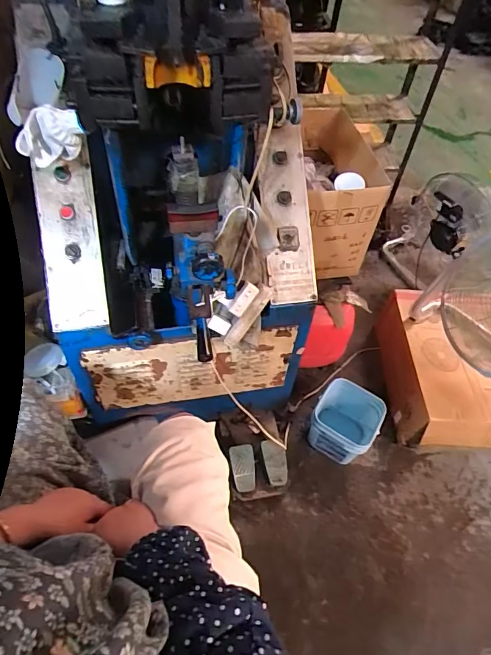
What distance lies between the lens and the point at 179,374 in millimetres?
1196

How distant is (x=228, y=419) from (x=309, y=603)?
1.960 feet

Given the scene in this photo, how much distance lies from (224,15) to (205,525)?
819 millimetres

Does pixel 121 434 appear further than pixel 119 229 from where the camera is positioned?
Yes

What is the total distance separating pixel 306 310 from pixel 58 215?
0.646 m

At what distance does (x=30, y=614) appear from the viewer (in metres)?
0.243

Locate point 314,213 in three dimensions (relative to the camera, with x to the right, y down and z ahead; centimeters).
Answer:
(21.3, -35.1, 130.6)

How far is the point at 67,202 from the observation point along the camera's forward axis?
976mm

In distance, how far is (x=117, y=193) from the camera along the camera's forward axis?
3.313 feet

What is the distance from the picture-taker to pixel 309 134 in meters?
1.587

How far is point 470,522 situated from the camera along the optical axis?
4.607 ft

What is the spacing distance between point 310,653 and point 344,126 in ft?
5.453

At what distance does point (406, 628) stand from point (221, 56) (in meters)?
1.506

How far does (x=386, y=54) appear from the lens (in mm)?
1613

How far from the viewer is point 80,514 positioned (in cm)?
60.3

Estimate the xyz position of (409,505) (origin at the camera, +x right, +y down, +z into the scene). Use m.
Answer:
(0.552, 0.596, 1.429)

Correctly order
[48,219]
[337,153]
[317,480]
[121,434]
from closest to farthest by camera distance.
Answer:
[48,219]
[121,434]
[317,480]
[337,153]

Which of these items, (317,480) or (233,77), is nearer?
(233,77)

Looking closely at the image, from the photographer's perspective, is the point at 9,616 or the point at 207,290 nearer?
the point at 9,616

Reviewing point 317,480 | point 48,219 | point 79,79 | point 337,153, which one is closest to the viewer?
point 79,79

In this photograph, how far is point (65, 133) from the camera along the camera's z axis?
0.803 m

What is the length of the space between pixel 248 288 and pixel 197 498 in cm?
54.8

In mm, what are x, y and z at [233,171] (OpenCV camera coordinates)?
(-27, -354, 964)
